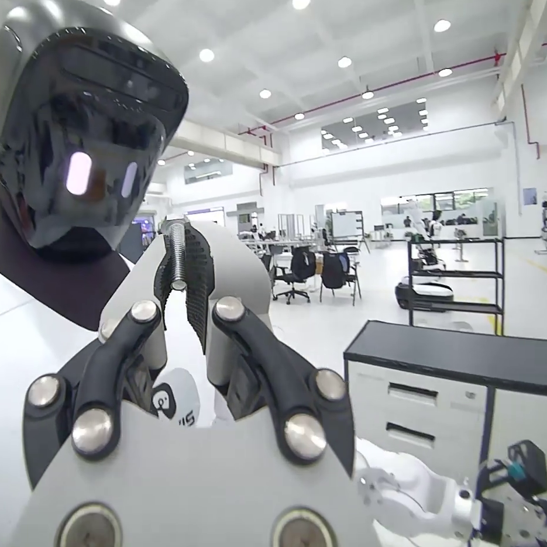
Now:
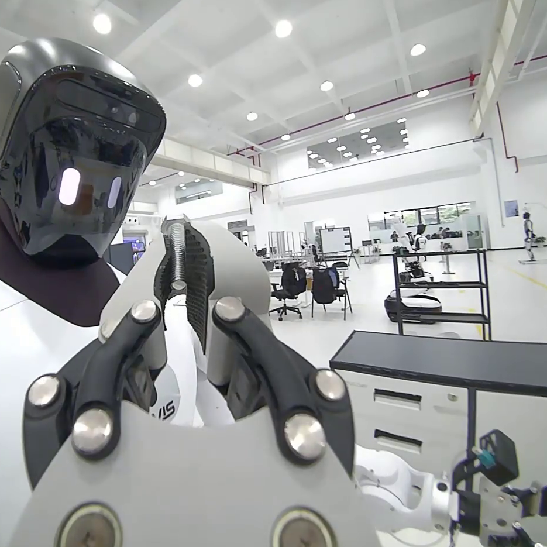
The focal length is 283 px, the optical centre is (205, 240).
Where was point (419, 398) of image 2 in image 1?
[435, 394]
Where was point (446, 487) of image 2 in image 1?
[468, 495]
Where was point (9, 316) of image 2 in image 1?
[12, 317]
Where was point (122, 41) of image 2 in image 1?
[132, 13]
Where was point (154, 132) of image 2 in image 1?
[173, 110]
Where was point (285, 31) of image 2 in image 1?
[303, 2]
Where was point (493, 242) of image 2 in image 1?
[509, 230]
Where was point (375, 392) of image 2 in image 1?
[390, 386]
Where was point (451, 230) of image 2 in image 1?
[467, 216]
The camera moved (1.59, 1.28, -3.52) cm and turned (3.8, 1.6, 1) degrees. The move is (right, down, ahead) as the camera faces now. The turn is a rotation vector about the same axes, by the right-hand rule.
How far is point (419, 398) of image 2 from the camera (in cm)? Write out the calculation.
Same point in image 1: (435, 394)
Lens distortion: too large to triangulate
Depth ≈ 74.0 cm
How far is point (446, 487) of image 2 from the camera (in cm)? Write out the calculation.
Same point in image 1: (468, 495)
Lens distortion: too large to triangulate
Depth ≈ 36.3 cm
